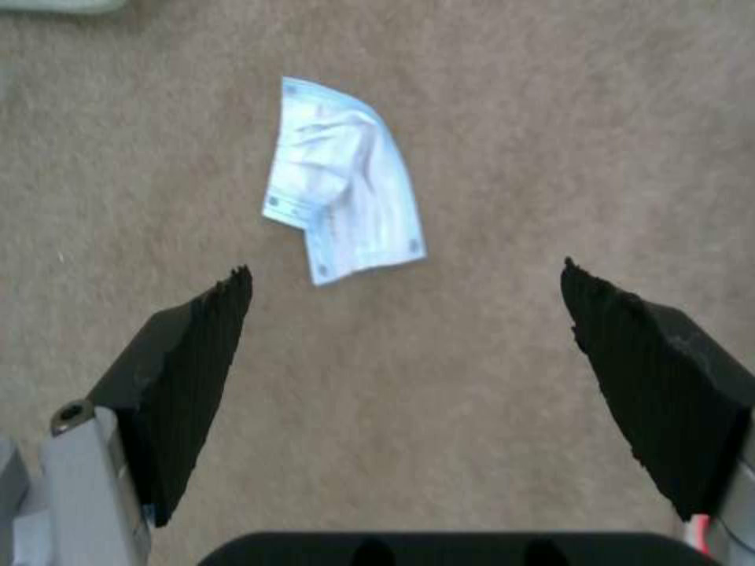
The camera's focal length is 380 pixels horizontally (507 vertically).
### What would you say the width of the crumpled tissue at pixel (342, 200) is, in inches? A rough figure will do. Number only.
4

